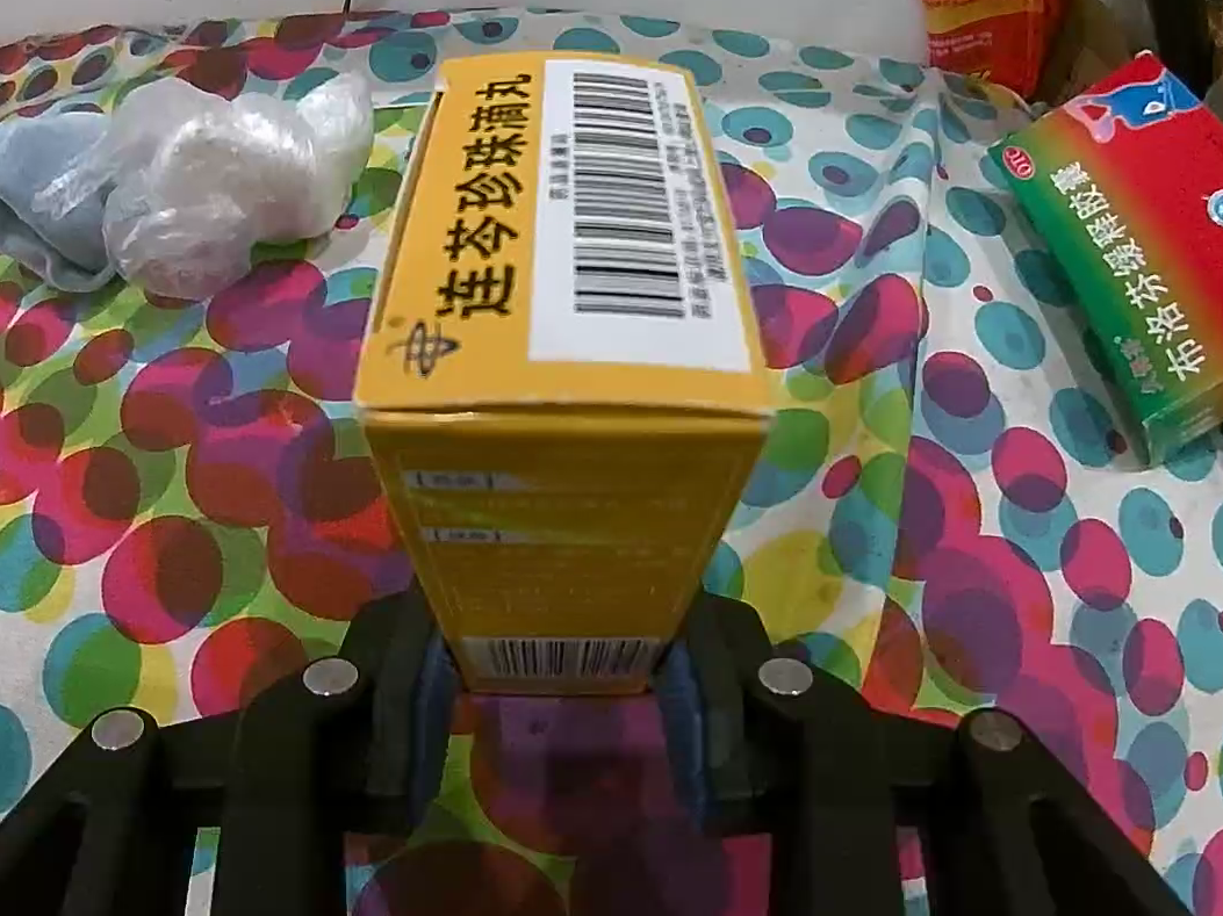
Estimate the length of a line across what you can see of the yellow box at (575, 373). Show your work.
Physical size ≈ 2.9 cm
Edges: (358, 373), (763, 373)
Size in the image = 763 - 358 = 405 px
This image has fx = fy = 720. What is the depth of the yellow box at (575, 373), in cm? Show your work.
Distance = focal length × physical size / size in the image = 720 × 2.9 / 405 = 5.2 cm
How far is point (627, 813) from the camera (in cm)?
10.0
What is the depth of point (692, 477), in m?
0.054
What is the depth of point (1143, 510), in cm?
13.1
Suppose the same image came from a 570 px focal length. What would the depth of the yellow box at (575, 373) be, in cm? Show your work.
Distance = focal length × physical size / size in the image = 570 × 2.9 / 405 = 4.1 cm
